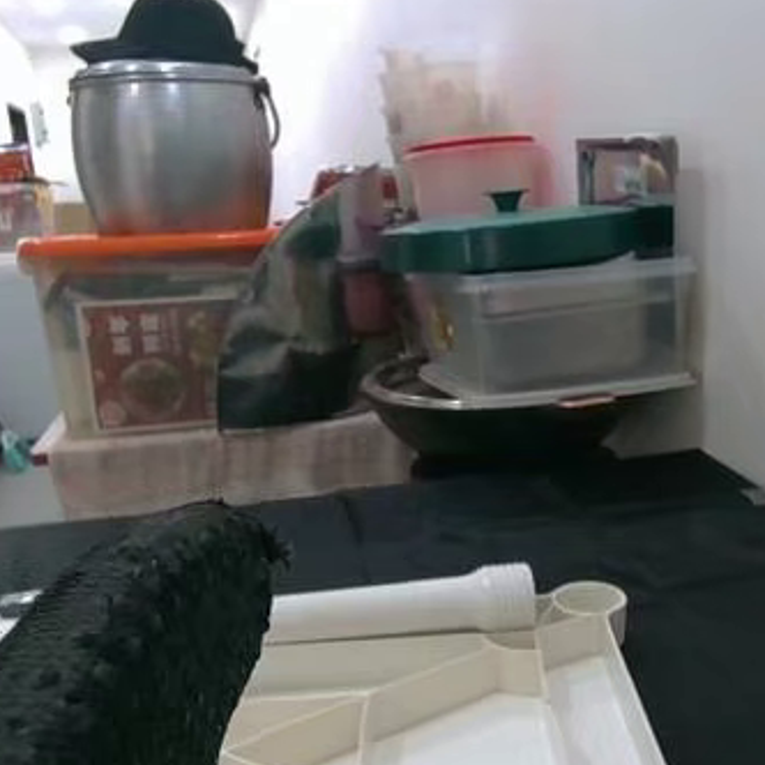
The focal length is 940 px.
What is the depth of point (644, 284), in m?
0.956
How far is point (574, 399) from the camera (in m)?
0.929
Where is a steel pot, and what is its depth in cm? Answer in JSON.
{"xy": [171, 137], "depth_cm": 107.8}
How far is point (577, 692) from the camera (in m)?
0.548
